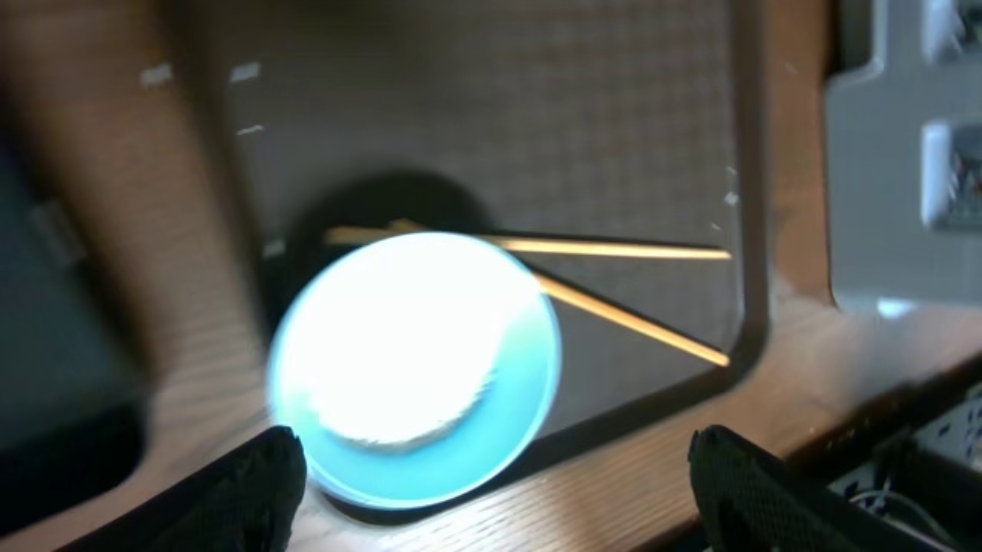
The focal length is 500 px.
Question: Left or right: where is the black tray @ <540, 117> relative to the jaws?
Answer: right

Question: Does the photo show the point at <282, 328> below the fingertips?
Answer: no

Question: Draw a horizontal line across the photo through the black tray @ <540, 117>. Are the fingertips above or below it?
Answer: below

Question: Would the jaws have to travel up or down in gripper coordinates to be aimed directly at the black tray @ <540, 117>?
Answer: up

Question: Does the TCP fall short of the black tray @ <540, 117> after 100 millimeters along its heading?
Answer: yes

